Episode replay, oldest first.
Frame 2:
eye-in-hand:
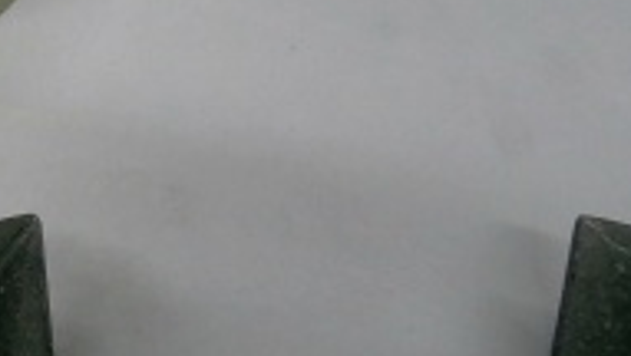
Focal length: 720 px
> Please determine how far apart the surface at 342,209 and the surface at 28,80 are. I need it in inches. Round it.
2
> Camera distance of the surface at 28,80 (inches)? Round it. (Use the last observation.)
5
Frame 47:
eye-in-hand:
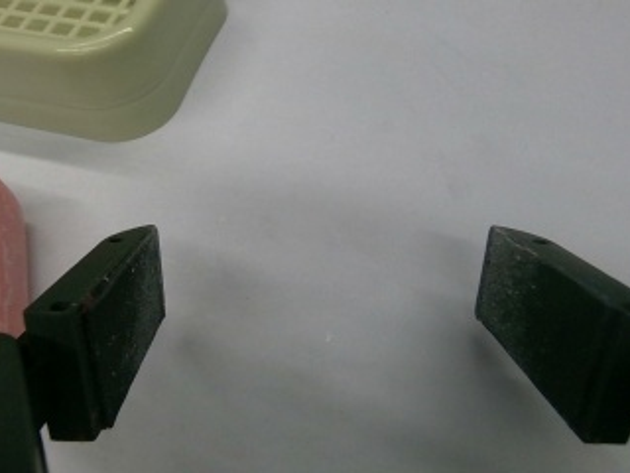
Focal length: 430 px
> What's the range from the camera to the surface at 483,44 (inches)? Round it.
6
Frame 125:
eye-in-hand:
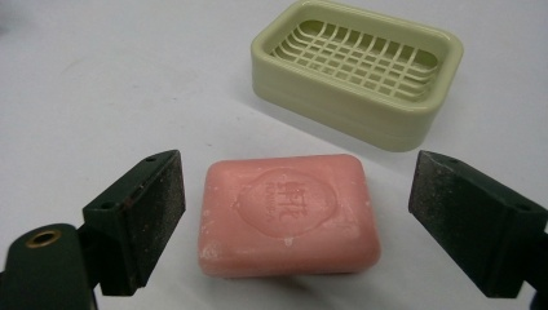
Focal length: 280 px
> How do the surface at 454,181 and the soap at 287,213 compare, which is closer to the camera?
surface at 454,181
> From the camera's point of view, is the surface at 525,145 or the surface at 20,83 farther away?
surface at 20,83
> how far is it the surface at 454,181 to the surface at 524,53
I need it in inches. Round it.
8
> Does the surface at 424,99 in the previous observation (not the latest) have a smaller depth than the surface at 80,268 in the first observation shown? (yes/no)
no
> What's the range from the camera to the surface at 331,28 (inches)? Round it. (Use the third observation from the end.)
5
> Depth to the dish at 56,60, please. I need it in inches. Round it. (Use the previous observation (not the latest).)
4
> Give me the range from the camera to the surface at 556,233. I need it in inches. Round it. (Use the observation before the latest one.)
5
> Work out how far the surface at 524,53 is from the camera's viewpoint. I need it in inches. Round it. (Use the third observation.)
8
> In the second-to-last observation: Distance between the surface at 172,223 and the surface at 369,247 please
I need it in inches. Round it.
2
